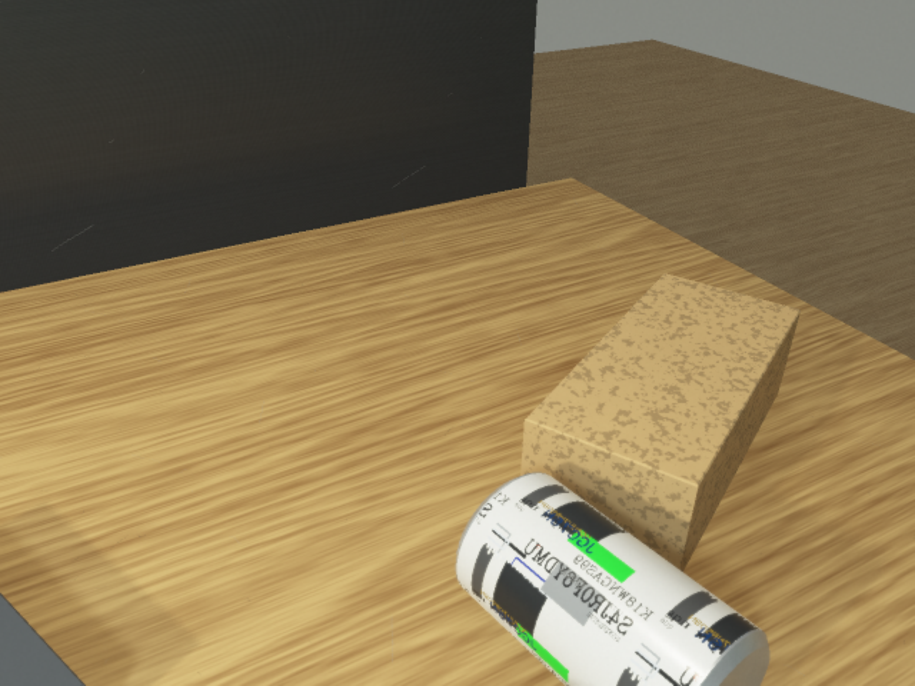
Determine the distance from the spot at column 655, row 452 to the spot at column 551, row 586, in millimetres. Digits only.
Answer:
92
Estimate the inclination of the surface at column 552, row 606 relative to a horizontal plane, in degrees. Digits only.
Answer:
56
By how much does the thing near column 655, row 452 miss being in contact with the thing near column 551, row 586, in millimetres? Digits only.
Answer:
12
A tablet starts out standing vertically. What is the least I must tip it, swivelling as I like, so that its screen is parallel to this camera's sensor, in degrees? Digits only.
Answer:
32
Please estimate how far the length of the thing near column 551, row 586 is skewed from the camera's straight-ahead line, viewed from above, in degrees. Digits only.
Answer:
40
